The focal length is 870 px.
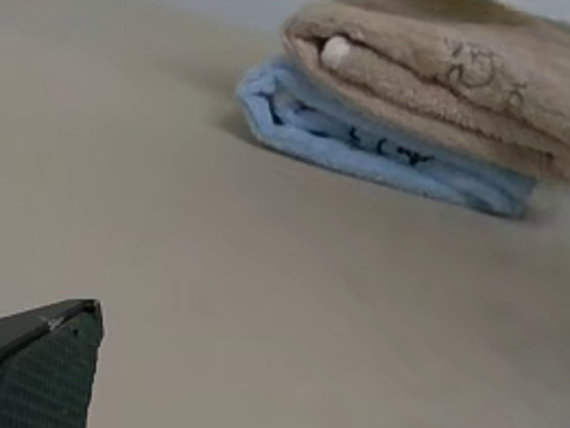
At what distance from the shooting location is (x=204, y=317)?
0.242 m

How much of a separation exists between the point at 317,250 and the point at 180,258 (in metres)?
0.058

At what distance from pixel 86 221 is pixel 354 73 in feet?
0.481

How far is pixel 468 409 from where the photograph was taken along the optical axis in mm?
229

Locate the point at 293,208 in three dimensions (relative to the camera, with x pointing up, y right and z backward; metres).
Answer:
(0.002, 0.004, -0.344)

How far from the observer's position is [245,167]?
37.9 cm

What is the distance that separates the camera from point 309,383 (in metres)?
0.223

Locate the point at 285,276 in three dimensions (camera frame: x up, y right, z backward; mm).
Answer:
(-21, 0, -279)

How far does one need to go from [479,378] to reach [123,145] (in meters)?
0.189

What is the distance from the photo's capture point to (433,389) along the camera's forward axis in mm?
233

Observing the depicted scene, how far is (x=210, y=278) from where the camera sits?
10.42 inches

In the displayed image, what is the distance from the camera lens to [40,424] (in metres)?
0.082

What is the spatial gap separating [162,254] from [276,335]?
0.053 meters

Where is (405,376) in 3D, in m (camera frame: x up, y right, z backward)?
(-0.046, 0.033, -0.237)

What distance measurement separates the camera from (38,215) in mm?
281

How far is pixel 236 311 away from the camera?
0.822ft
